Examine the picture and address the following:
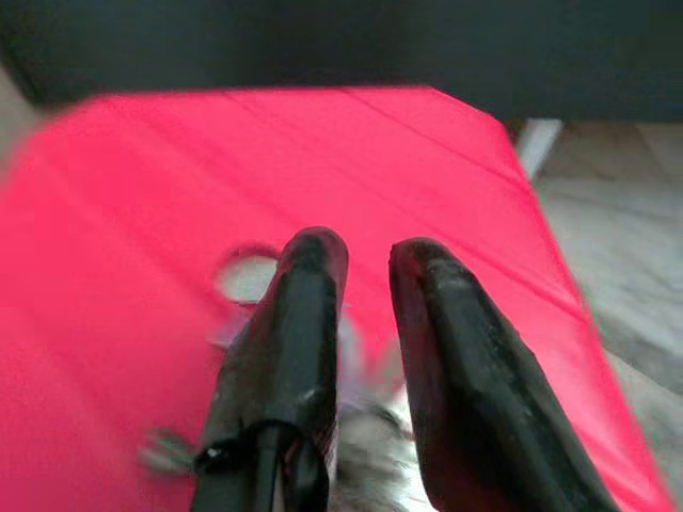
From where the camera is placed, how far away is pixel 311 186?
0.22m

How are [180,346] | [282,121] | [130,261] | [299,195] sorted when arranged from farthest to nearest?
1. [282,121]
2. [299,195]
3. [130,261]
4. [180,346]

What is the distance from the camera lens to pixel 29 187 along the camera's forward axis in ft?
0.69

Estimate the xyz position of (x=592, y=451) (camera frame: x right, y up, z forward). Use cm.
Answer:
(8.4, -6.7, 14.1)

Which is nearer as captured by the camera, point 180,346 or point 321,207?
point 180,346

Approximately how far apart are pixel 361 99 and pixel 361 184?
7.4 centimetres

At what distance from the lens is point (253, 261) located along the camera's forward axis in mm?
183

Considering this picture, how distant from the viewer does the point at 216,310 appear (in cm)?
16.8

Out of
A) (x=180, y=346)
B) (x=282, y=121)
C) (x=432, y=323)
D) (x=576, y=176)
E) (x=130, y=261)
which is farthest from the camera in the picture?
(x=576, y=176)

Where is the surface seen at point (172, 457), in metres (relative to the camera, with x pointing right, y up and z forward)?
(-0.051, -0.064, 0.133)

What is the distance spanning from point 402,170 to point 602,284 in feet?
2.23

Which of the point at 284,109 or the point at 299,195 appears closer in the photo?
the point at 299,195

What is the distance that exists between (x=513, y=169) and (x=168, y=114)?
0.20 metres

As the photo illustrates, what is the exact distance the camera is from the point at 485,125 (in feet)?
0.83

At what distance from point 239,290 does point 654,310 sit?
0.78 meters

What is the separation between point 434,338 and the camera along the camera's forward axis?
6.4cm

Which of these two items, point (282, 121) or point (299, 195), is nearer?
point (299, 195)

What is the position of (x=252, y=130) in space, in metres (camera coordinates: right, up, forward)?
(-0.048, 0.066, 0.241)

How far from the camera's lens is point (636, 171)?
35.74 inches

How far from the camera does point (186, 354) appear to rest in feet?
0.51

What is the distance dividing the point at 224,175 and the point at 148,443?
0.423 feet

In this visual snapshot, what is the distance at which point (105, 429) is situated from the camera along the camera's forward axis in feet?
0.45

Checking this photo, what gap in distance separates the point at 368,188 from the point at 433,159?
0.142 ft
